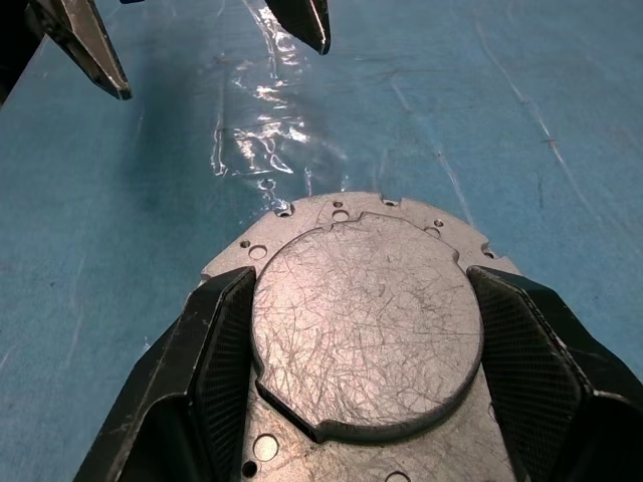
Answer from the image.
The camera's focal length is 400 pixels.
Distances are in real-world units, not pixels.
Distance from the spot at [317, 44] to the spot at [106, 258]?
approx. 0.11 m
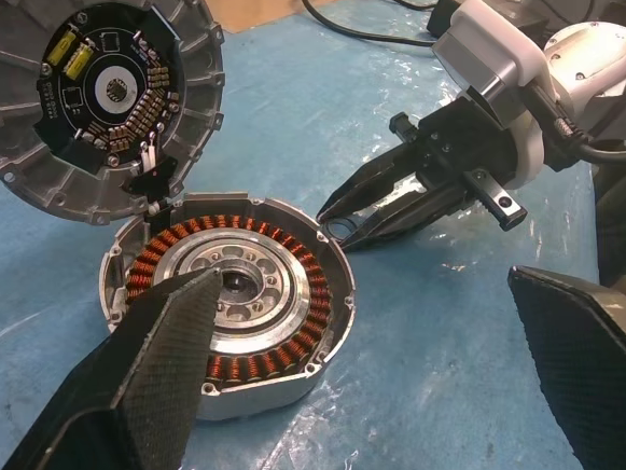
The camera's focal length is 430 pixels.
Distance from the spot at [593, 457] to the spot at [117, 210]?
approx. 0.16 m
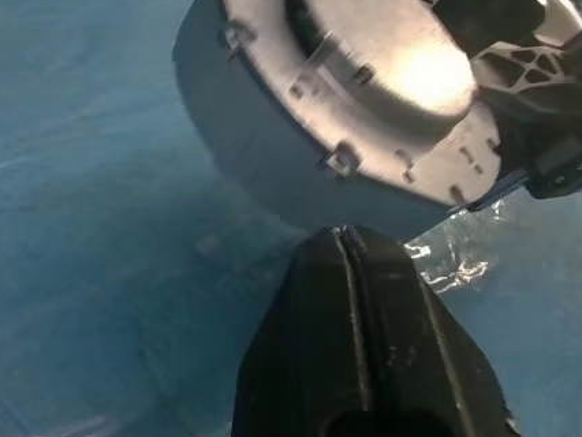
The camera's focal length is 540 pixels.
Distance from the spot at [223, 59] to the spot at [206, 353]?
approx. 0.09 m
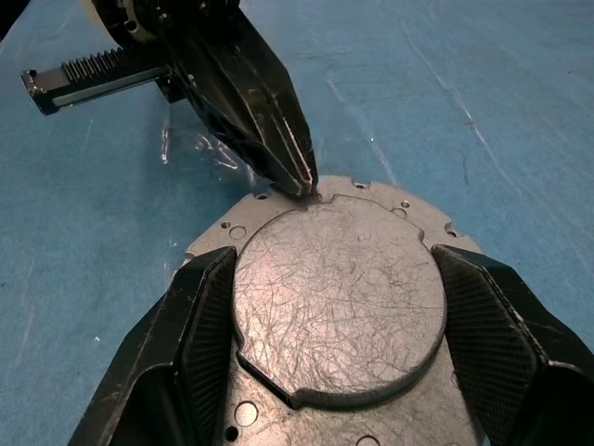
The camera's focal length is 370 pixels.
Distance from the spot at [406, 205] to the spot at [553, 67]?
approx. 0.20 m
